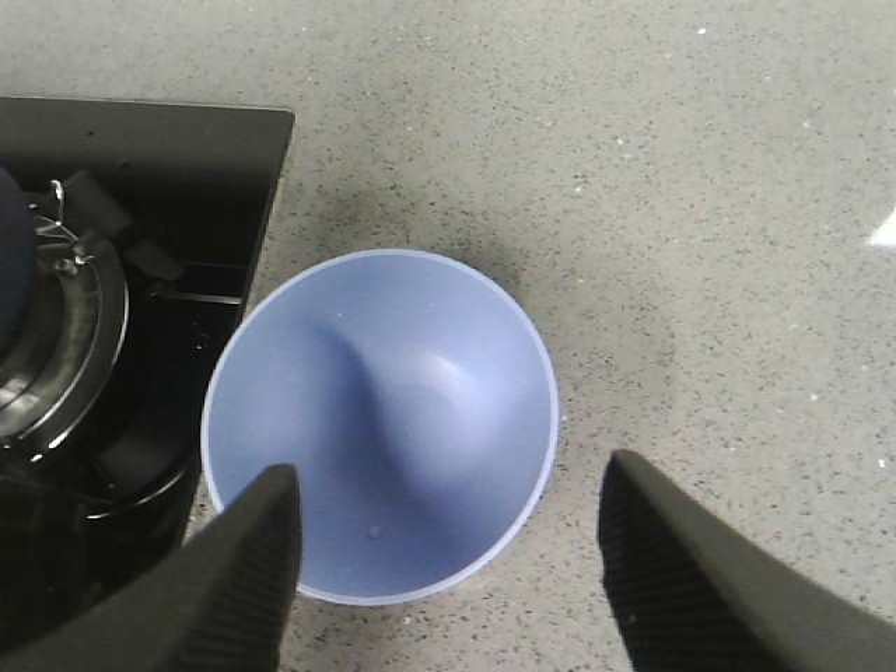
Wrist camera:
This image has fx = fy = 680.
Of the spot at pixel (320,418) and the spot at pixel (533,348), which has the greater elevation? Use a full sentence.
Of the spot at pixel (320,418) and the spot at pixel (533,348), the spot at pixel (533,348) is higher.
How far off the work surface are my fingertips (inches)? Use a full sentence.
The tool tip's height over the work surface is 8.9 in.
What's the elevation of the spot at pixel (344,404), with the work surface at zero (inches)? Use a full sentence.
The spot at pixel (344,404) is 1.0 in above the work surface.
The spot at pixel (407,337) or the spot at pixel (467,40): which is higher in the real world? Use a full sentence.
Of the spot at pixel (407,337) and the spot at pixel (467,40), the spot at pixel (407,337) is higher.
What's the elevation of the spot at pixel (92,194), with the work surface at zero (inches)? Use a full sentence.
The spot at pixel (92,194) is 2.1 in above the work surface.
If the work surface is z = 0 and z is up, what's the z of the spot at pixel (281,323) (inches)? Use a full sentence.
Measured up from the work surface, the spot at pixel (281,323) is at 2.6 in.
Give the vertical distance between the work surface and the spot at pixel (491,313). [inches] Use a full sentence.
Measured up from the work surface, the spot at pixel (491,313) is at 2.6 in.
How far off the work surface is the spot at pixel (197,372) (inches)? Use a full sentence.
Measured up from the work surface, the spot at pixel (197,372) is at 0.0 in.
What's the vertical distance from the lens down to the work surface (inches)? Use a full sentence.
The camera is 13.6 in above the work surface.
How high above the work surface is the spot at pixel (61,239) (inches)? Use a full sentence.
Relative to the work surface, the height of the spot at pixel (61,239) is 0.9 in.
